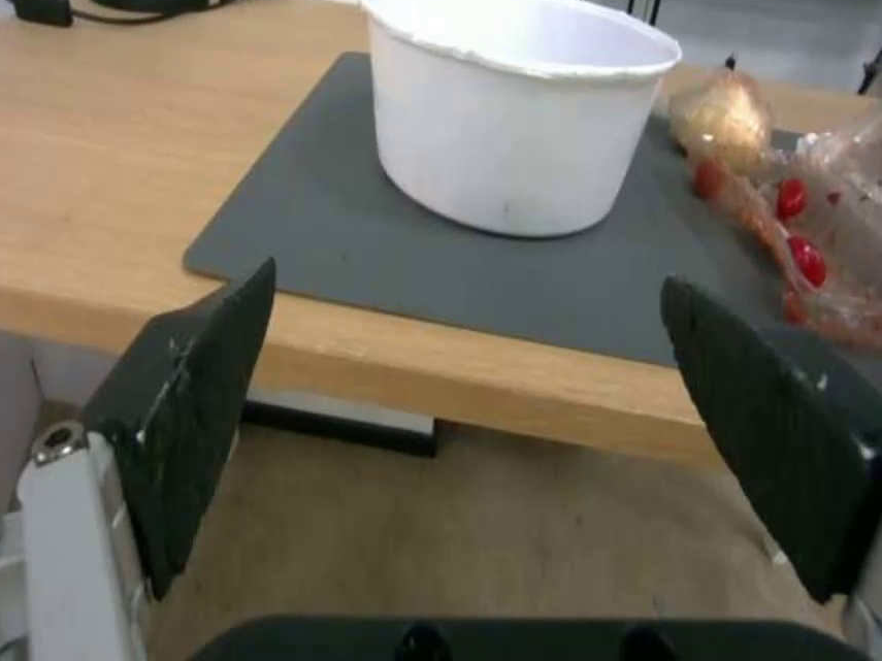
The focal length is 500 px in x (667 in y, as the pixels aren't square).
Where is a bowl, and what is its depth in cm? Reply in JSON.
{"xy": [511, 135], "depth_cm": 29.3}
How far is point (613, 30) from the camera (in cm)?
40.1
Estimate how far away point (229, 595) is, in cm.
94.8
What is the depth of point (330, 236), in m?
0.32
